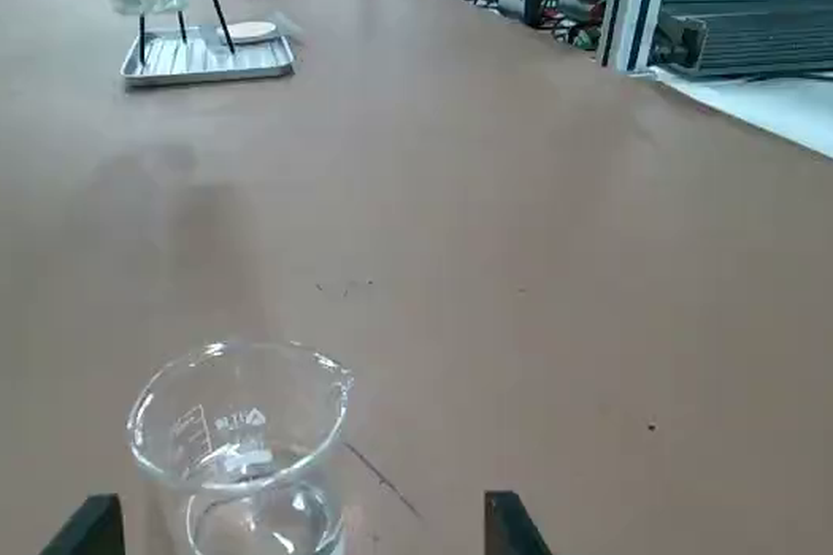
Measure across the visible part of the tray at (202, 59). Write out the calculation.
Actual span ~ 20.4 cm
Edges: (125, 59), (290, 49)
Span in pixels = sqrt((290 - 125)**2 + (59 - 49)**2) = 165 px
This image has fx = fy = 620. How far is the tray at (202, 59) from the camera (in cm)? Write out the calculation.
Depth = focal length * actual span / span in pixels = 620 * 20.4 / 165 = 76.7 cm
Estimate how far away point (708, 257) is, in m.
0.356
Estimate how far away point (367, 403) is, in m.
0.265
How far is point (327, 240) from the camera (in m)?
0.384
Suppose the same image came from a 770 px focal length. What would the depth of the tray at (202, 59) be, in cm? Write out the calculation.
Depth = focal length * actual span / span in pixels = 770 * 20.4 / 165 = 95.2 cm
